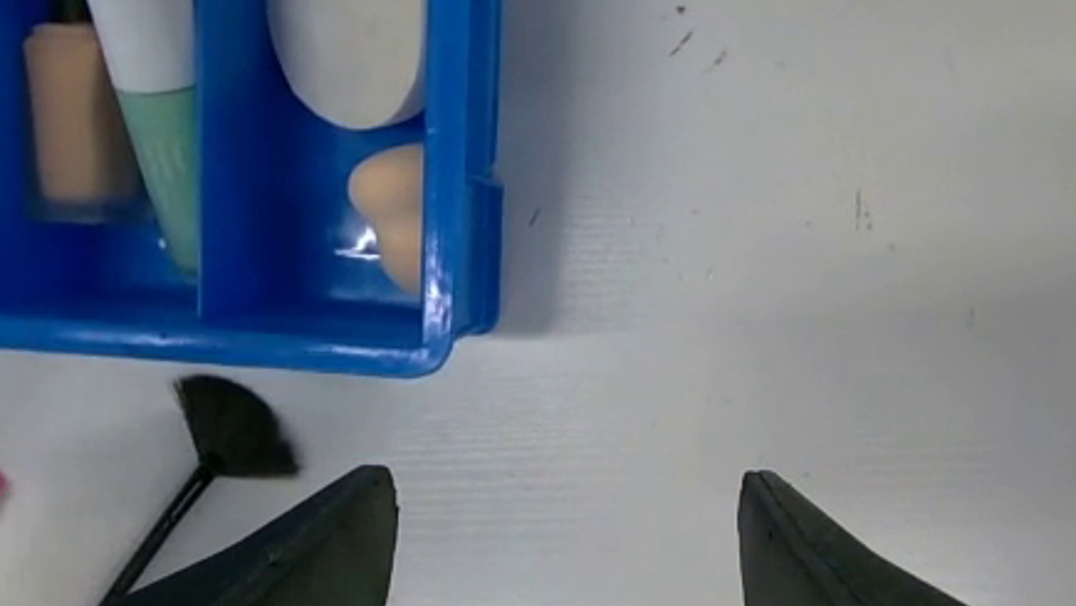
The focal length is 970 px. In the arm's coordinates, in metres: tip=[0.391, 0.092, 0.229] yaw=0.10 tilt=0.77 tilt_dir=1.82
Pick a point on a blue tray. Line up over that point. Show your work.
Blue tray: at (162, 330)
Going straight down, the gripper lands at: (671, 355)
Error right in the image ≈ -0.148 m
Error up in the image ≈ 0.013 m
Image right, in the arm's axes = (cos(yaw), sin(yaw)) = (cos(0.10), sin(0.10)) = (0.995, 0.100)
Image up, in the arm's axes = (-sin(yaw), cos(yaw)) = (-0.100, 0.995)
Move = error right · image right + error up · image up = -0.148 · (0.995, 0.100) + 0.013 · (-0.100, 0.995) = (-0.149, -0.002) m
Goal = tip + move = (0.391, 0.092) + (-0.149, -0.002) = (0.242, 0.090) m
Distance to move = √((-0.149)² + (-0.002)²) = 0.149 m
Lined up to begin with (within 0.02 m)? 0.149 ≥ 0.02, so no
